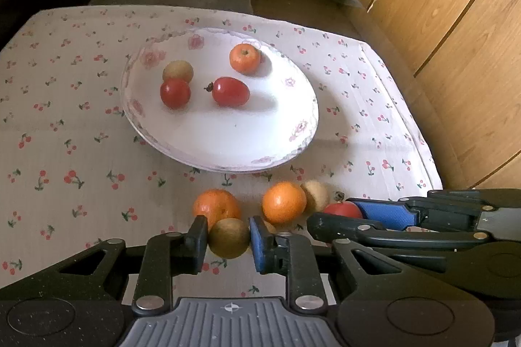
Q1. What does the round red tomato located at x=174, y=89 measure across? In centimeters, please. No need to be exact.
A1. 3 centimetres

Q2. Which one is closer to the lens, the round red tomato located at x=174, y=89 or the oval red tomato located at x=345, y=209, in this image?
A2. the oval red tomato

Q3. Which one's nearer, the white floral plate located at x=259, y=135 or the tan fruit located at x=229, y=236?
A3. the tan fruit

